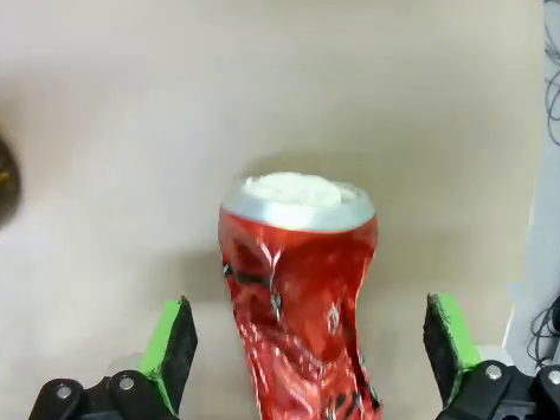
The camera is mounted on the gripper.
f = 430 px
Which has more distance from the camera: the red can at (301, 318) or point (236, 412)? point (236, 412)
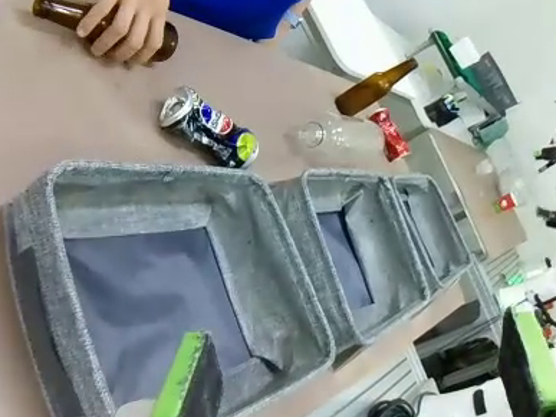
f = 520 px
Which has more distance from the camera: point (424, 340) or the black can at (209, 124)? point (424, 340)
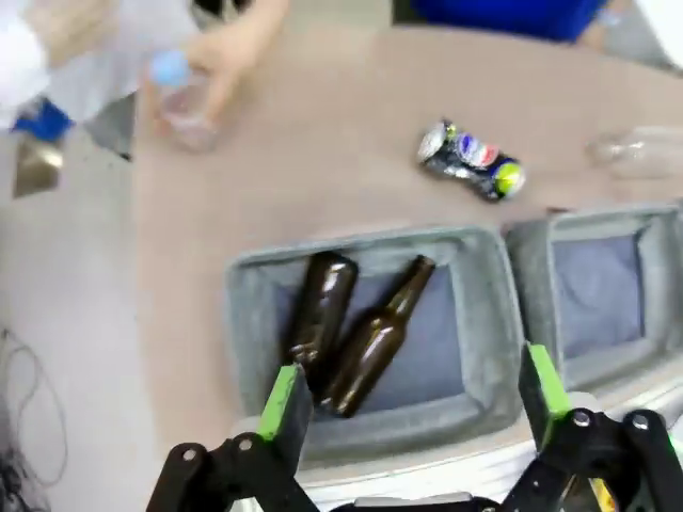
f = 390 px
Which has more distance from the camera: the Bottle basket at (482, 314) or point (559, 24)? point (559, 24)
